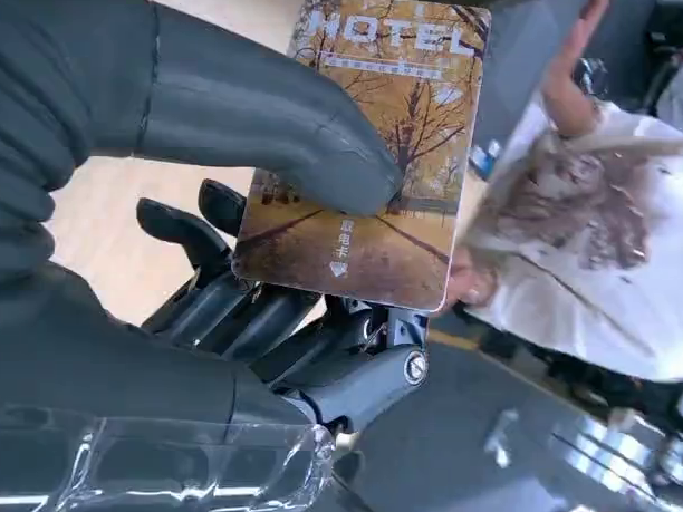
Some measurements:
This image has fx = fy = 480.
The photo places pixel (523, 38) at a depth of 46.5 cm.
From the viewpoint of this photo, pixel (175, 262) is 35.3 cm away.
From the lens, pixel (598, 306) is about 63.1 cm away.
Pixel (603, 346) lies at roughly 62.9 cm from the camera.
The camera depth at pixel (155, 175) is 31.7 cm.
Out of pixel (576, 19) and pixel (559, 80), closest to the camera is pixel (576, 19).
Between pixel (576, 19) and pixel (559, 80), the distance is 13.7 cm.
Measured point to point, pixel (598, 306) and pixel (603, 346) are 5.6 cm apart.
